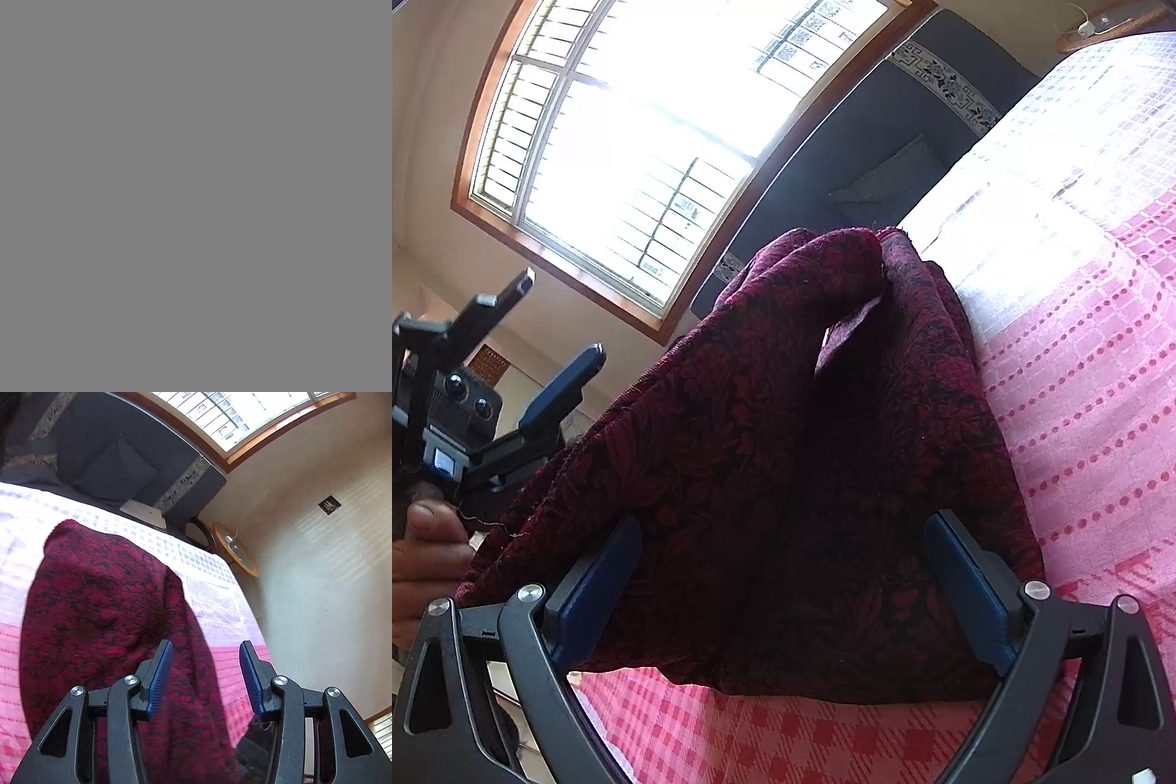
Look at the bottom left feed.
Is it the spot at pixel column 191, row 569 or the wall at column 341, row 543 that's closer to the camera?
The spot at pixel column 191, row 569.
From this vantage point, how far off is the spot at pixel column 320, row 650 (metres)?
1.158 metres.
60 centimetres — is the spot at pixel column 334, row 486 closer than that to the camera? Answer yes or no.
No.
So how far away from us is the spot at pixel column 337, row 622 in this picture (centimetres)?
111.2 centimetres.
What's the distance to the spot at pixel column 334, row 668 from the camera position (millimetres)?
1043 millimetres.
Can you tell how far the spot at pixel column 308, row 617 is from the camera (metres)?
1.287 metres.
